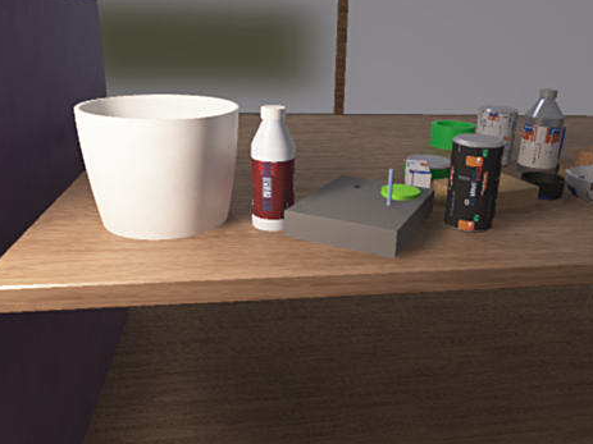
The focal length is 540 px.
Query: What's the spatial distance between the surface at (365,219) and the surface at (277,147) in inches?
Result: 5.5
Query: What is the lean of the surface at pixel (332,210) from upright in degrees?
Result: 90
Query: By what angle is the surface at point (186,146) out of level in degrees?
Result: 86
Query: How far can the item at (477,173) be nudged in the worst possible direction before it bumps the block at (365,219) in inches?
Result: 1.0
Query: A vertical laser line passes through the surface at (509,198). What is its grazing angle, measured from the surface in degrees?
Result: 0
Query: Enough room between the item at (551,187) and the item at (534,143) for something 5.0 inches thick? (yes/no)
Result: no
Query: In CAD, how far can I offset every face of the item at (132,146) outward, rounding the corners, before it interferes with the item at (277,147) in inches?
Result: 0.9
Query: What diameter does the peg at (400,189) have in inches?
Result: 2.1
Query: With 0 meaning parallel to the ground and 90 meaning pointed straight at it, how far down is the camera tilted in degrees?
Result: 21
